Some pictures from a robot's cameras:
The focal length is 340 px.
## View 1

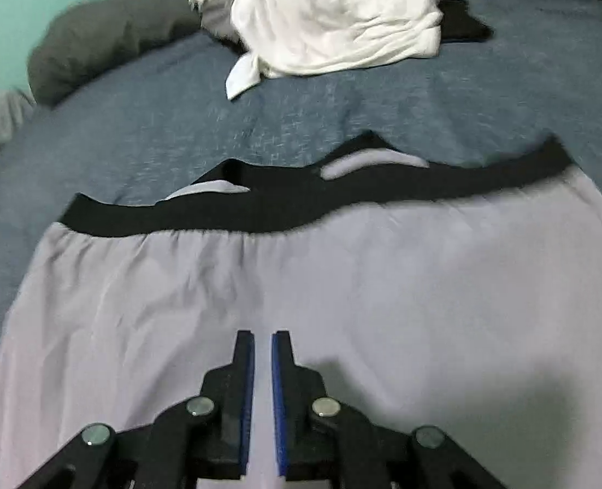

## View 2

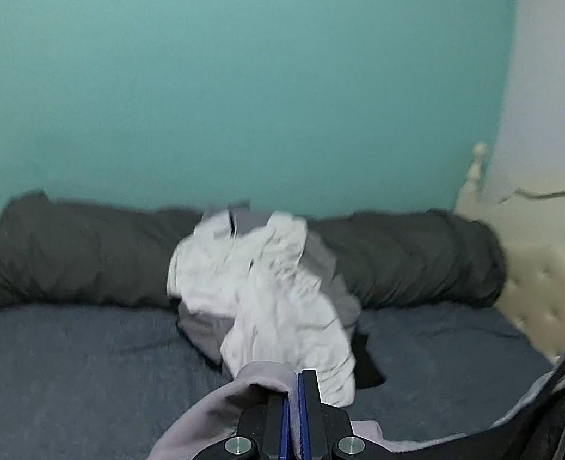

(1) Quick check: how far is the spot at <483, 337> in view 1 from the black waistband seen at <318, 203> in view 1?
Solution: 130 mm
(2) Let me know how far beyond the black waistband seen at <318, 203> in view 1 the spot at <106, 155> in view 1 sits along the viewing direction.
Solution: 203 mm
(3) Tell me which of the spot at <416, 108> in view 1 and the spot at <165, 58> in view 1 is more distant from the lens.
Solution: the spot at <165, 58> in view 1
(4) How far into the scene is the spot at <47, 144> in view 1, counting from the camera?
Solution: 574 mm
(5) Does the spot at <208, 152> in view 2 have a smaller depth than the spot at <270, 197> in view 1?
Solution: no
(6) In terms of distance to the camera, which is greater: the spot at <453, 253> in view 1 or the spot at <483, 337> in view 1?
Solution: the spot at <453, 253> in view 1
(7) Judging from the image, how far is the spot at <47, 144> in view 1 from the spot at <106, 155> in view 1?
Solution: 339 mm
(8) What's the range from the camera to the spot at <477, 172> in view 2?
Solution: 1229 mm
